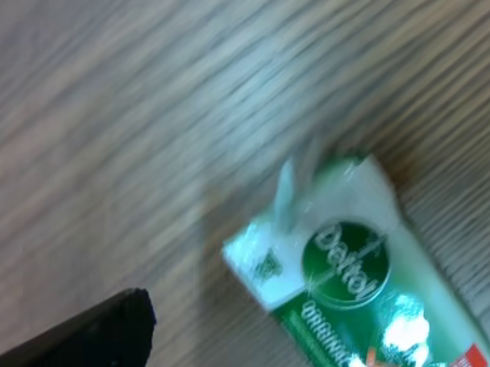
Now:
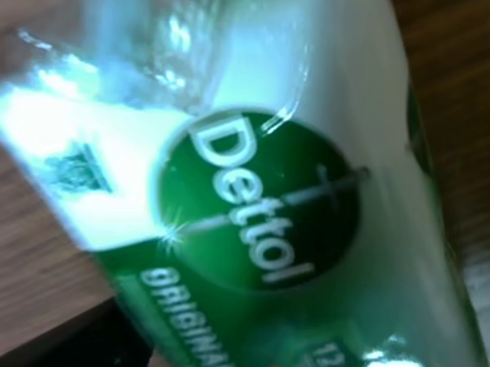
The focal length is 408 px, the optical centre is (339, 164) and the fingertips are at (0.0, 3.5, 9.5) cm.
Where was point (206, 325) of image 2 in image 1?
[334, 333]
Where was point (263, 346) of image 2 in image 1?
[363, 338]
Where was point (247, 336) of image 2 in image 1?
[354, 333]
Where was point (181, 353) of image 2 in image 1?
[323, 357]
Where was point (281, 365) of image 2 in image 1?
[373, 347]
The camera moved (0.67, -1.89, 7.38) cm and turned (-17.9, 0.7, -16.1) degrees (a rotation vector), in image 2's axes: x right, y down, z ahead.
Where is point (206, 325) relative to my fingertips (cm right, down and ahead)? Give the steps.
Match in image 1: (334, 333)
Lens distortion: small
Without the rotation = (334, 333) rotated by (17.9, -0.7, 16.1) degrees = (303, 190)
Disparity in y = 190 - 325 = -135 px
Pixels from centre = 190 - 164 = 26 px
Depth = (focal length × move down - pixels from centre × move ahead) / disparity = (408 × (-1.89) - 26 × 7.38) / (-135) = (-771.12 - 191.88) / (-135) = -963 / (-135) = 7.1 cm
Right of the camera = (x - centre x) × depth / focal length = (206 - 339) × 7.1 / 408 = -2.3 cm
Down from the camera = (y - centre y) × depth / focal length = (325 - 164) × 7.1 / 408 = 2.8 cm
From the fingertips = (right, down, depth) - fingertips = (-2.3, 2.8, 7.1) - (0.0, 3.5, 9.5) = (-2.3, -0.7, -2.4) cm
Between the fingers? maybe
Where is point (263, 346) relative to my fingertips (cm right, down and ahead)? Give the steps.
Match in image 1: (363, 338)
Lens distortion: small
Without the rotation = (363, 338) rotated by (17.9, -0.7, 16.1) degrees = (328, 202)
Disparity in y = 202 - 346 = -144 px
Pixels from centre = 202 - 164 = 38 px
Depth = (focal length × move down - pixels from centre × move ahead) / disparity = (408 × (-1.89) - 38 × 7.38) / (-144) = (-771.12 - 280.44) / (-144) = -1051.56 / (-144) = 7.3 cm
Right of the camera = (x - centre x) × depth / focal length = (263 - 339) × 7.3 / 408 = -1.4 cm
Down from the camera = (y - centre y) × depth / focal length = (346 - 164) × 7.3 / 408 = 3.3 cm
From the fingertips = (right, down, depth) - fingertips = (-1.4, 3.3, 7.3) - (0.0, 3.5, 9.5) = (-1.4, -0.2, -2.2) cm
Between the fingers? maybe
